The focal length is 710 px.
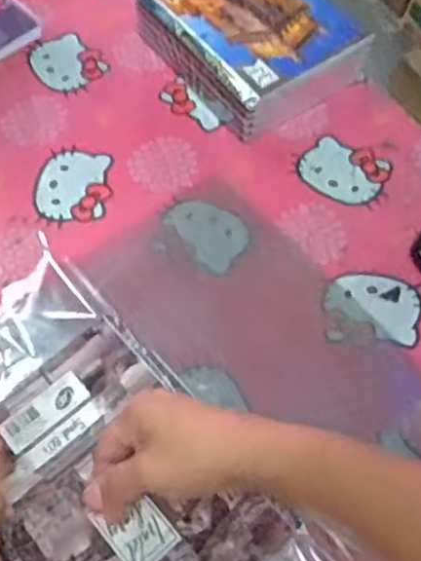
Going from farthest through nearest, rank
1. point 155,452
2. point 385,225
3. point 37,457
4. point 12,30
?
point 12,30 → point 385,225 → point 37,457 → point 155,452

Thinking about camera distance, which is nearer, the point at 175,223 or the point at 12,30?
the point at 175,223

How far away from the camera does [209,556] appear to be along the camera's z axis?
1.503ft

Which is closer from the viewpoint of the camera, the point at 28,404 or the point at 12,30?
the point at 28,404

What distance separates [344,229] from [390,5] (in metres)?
1.64

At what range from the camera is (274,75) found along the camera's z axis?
650 mm

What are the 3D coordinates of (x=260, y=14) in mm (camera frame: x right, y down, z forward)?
(50, -265, 687)

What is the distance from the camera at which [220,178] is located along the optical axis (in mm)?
665

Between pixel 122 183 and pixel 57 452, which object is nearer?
pixel 57 452

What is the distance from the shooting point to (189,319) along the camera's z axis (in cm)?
59.9

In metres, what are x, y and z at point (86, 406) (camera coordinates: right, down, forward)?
(-0.087, 0.087, 0.496)

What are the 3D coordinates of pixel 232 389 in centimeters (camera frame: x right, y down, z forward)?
(1.6, 8.5, 57.0)

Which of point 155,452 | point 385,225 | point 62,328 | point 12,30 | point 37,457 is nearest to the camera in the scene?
point 155,452

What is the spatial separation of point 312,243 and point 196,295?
11.7 cm

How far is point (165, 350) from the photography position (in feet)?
1.93

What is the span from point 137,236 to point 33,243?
0.09 m

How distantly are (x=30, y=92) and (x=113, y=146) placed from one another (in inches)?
4.50

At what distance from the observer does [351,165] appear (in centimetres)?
68.3

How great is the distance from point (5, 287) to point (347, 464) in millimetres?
341

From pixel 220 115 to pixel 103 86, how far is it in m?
0.13

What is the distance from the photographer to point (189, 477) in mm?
392

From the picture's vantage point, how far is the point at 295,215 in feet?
2.15

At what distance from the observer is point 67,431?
48.8 cm
